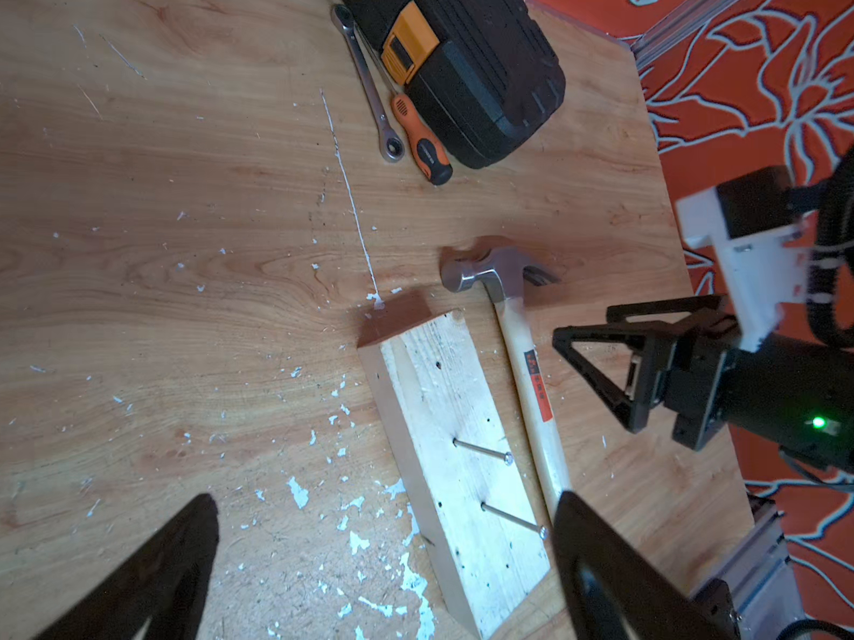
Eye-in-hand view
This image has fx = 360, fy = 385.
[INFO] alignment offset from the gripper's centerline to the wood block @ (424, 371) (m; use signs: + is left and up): [-0.028, -0.068]
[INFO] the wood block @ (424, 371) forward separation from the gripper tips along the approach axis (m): 0.149
